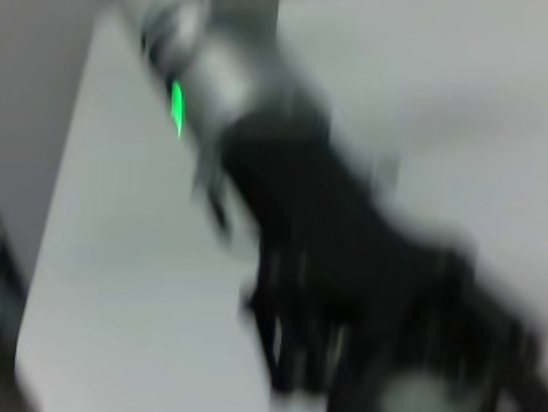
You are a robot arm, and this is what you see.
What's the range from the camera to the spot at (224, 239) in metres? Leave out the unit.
0.571
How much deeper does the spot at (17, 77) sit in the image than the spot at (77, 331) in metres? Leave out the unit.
0.350
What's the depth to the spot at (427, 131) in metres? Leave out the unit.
0.626
